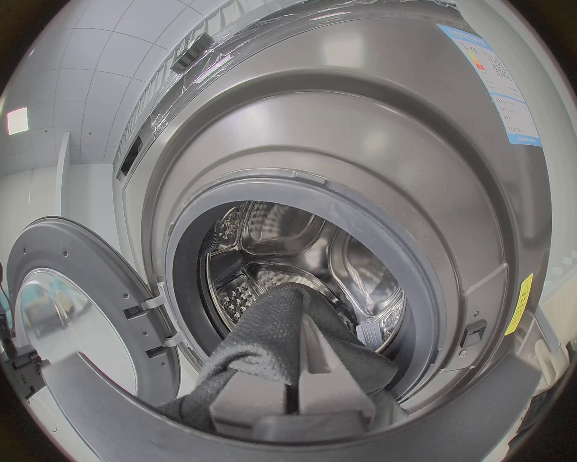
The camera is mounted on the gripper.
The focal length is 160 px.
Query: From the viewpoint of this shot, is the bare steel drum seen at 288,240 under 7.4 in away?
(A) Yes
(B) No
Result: (B) No
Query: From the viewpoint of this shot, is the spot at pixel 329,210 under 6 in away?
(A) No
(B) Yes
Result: (B) Yes
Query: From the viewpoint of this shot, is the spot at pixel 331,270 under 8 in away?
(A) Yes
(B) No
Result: (B) No
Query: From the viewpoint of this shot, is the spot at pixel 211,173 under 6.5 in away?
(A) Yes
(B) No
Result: (A) Yes
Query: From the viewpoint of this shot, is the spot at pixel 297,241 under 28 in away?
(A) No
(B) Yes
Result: (B) Yes
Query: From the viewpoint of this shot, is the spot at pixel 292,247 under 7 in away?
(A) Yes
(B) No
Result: (B) No
